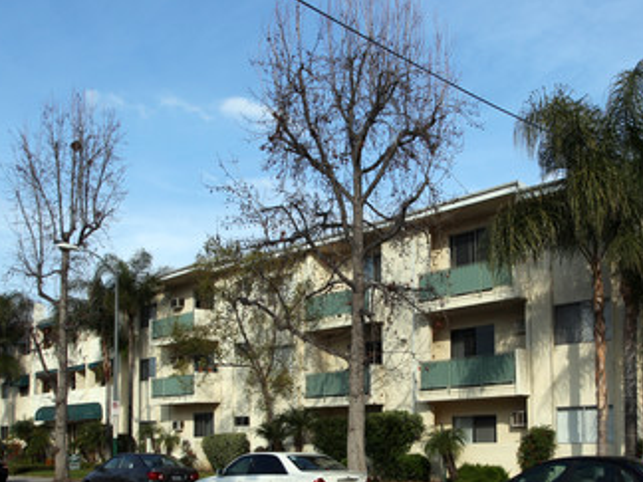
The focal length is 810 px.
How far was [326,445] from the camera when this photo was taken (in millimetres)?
27635

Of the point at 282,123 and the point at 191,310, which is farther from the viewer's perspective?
the point at 191,310

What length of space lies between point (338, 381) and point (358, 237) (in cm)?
979

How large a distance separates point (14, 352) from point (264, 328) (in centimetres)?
2547

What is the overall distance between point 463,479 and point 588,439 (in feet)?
13.1

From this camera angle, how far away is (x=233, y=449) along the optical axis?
32.1 m

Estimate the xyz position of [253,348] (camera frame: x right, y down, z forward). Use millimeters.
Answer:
(-2652, 4204, 31563)

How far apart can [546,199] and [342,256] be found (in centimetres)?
1215

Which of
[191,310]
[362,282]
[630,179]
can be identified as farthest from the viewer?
[191,310]

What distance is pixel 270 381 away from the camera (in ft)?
104

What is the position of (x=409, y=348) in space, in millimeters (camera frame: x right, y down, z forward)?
(3032, 3672, 27332)

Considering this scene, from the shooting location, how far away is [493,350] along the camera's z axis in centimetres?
2540

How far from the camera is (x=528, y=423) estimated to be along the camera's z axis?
23292mm

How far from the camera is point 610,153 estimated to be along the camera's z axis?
17390mm

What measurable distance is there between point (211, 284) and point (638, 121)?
17562 mm

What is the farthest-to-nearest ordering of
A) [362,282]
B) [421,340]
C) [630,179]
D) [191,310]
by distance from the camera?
[191,310], [421,340], [362,282], [630,179]

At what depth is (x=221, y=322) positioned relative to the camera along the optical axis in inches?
1277

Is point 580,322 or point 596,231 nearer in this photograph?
point 596,231

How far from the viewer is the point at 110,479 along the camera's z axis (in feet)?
68.8

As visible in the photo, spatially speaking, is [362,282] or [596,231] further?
[362,282]

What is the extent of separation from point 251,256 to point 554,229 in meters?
11.4

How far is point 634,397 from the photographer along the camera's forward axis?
17952mm

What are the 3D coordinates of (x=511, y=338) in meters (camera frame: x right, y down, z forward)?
(5.97, 3.05, 24.92)
